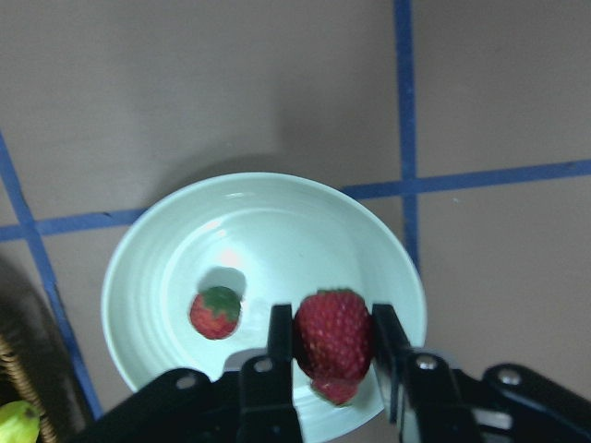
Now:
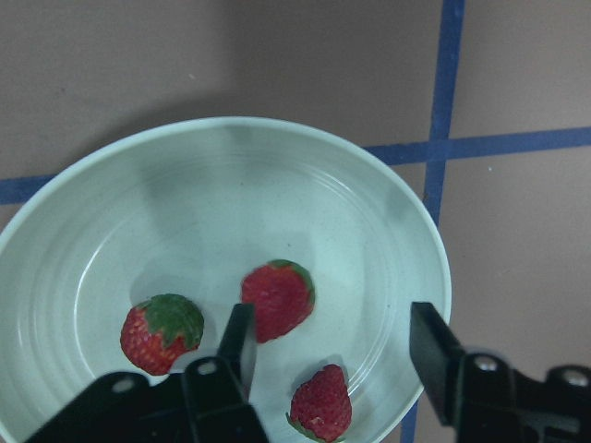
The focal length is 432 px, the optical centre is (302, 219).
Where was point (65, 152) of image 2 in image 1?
[158, 195]
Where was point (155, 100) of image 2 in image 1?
[211, 161]
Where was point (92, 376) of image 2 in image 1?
[173, 340]
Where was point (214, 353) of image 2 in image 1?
on the gripper
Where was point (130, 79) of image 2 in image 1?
[196, 150]
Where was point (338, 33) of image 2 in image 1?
[328, 112]
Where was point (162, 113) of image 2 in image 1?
[216, 169]
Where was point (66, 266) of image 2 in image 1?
[157, 265]
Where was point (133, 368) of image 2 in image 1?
[199, 337]
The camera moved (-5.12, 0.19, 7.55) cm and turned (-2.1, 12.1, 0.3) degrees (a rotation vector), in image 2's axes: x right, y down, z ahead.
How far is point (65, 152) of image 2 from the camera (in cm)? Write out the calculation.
Match in image 1: (158, 195)
Lens distortion: small
Without the rotation = (158, 195) rotated by (2.1, -12.1, -0.3) degrees = (46, 177)
Shift in y = 177 − 152 = 25 px
Pixels from centre = 177 − 219 = -42 px
Depth = (focal length × move down − pixels from centre × move ahead) ÷ shift = (432 × 0.19 − (-42) × 7.55) ÷ 25 = (82.08 − (-317.1)) ÷ 25 = 399.18 ÷ 25 = 16.0 cm
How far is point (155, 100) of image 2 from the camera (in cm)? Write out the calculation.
Match in image 1: (211, 161)
Lens distortion: small
Without the rotation = (211, 161) rotated by (2.1, -12.1, -0.3) degrees = (108, 141)
Shift in x = 108 − 155 = -47 px
Pixels from centre = 108 − 302 = -194 px
Depth = (focal length × move right − pixels from centre × move ahead) ÷ shift = (432 × (-5.12) − (-194) × 7.55) ÷ (-47) = (-2211.84 − (-1464.7)) ÷ (-47) = -747.14 ÷ (-47) = 15.9 cm
